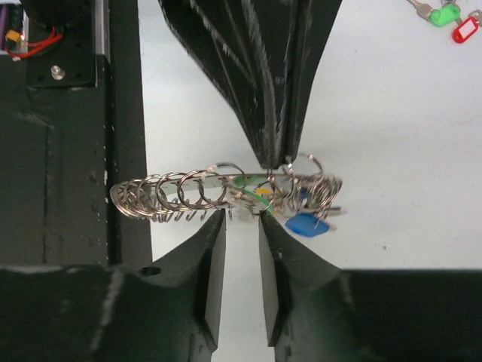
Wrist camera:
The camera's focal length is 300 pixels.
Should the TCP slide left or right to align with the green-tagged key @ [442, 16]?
From what I can see, right.

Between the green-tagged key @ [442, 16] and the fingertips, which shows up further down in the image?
In the image, the fingertips appear further down.

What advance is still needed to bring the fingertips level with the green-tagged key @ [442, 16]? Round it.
About 14 in, forward only.

